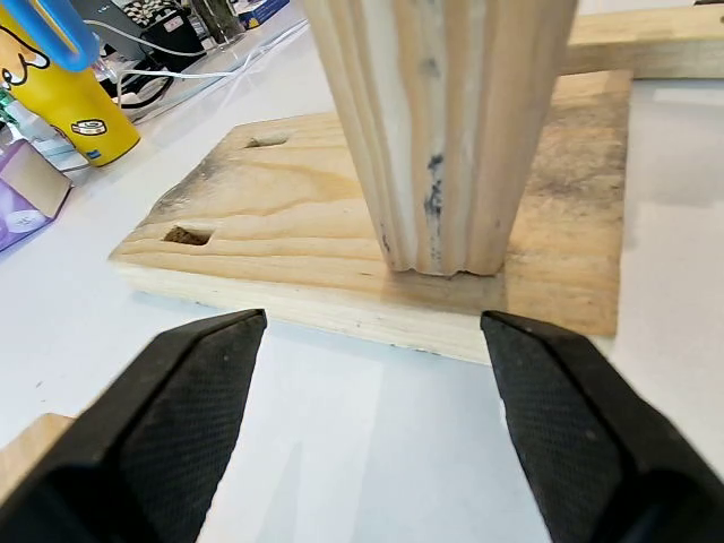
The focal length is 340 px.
(1) Quick one: depth of the spot at pixel <335, 389>, in centimetres? Digits only.
Solution: 12.0
(2) Quick one: depth of the spot at pixel <466, 475>, in centimetres? Digits only.
Solution: 9.1
(3) Quick one: depth of the spot at pixel <294, 236>, in centimetres? Digits only.
Solution: 14.4
(4) Quick one: depth of the spot at pixel <327, 234>, in centimetres? Digits only.
Solution: 13.7
(5) Quick one: depth of the spot at pixel <332, 249>, in centimetres? Digits only.
Solution: 13.1
(6) Quick one: depth of the spot at pixel <203, 141>, in centimetres? Digits only.
Solution: 33.3
